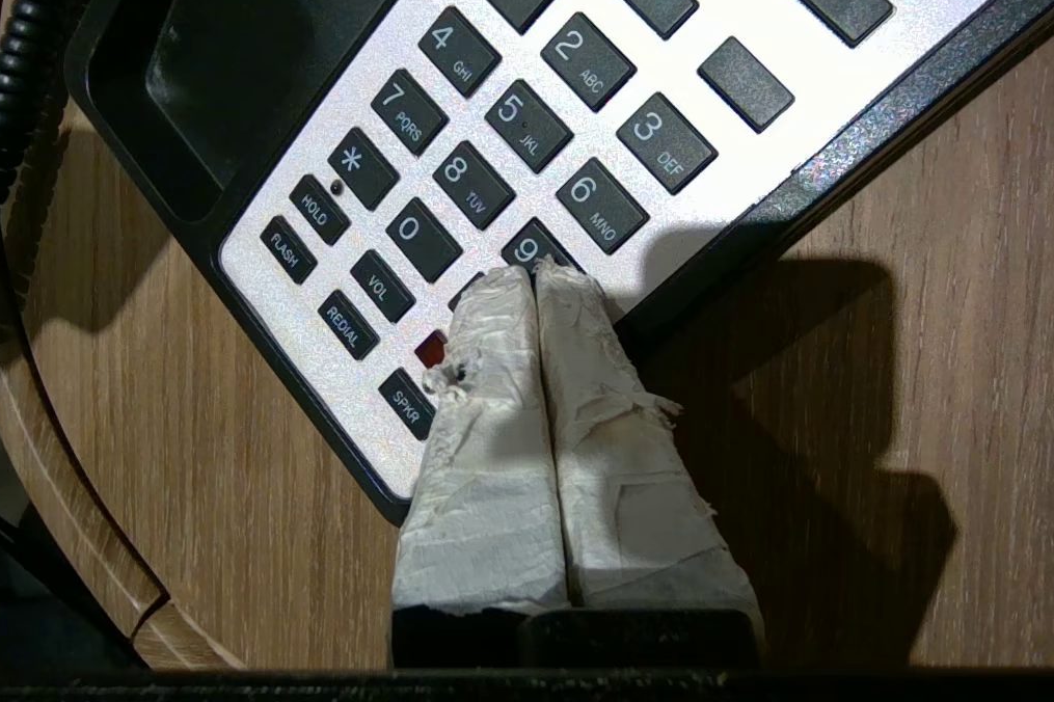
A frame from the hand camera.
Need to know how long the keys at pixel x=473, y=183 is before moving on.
1.4 cm

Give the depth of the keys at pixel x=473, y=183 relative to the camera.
12.4 cm

